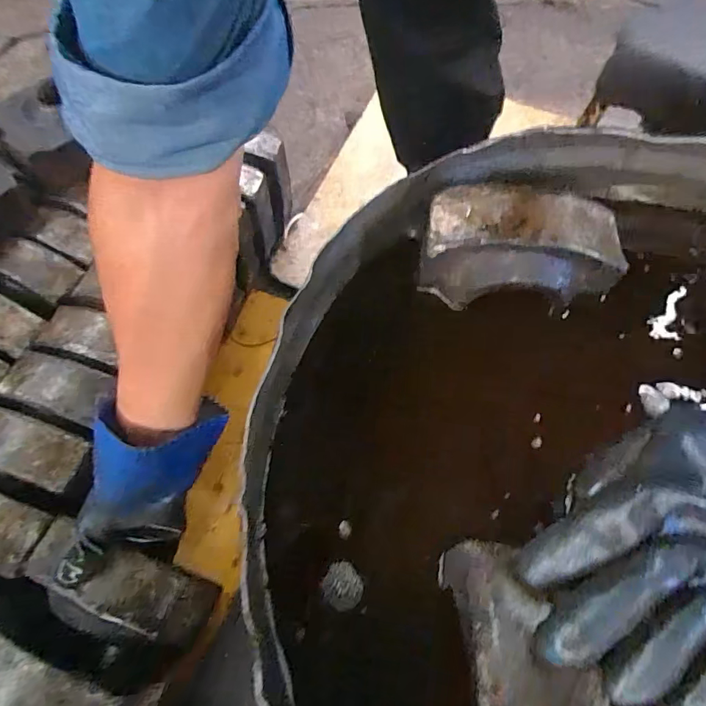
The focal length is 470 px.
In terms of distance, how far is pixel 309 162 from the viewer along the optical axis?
1.01m

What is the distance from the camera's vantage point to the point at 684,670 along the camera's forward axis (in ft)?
0.74

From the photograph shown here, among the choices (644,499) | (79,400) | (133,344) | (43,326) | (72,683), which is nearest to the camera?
(644,499)

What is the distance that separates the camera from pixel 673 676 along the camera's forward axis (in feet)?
0.74

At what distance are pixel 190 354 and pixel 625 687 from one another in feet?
1.06

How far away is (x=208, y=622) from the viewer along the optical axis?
594 millimetres

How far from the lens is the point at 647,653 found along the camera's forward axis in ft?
0.75

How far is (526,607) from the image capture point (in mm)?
252

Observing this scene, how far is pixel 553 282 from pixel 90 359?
529 mm

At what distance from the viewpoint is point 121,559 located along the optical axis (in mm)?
464

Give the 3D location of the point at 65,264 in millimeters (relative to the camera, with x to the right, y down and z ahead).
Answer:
(-403, -128, 647)

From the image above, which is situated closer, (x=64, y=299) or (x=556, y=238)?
(x=556, y=238)

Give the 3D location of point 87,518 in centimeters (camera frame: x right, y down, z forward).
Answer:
(-24.3, 14.8, 44.1)

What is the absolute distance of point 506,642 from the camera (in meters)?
0.24

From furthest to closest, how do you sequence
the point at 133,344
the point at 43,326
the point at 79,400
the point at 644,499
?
1. the point at 43,326
2. the point at 79,400
3. the point at 133,344
4. the point at 644,499

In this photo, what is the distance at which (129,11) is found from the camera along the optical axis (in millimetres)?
197

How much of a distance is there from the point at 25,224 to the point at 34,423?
0.31m

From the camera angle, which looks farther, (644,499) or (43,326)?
(43,326)

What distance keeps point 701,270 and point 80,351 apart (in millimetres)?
682

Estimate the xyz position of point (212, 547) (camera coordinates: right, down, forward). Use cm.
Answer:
(-18.7, 25.2, 64.0)

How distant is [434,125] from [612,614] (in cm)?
62.6

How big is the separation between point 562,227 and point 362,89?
89.6 cm

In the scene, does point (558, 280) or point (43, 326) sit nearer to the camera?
point (558, 280)
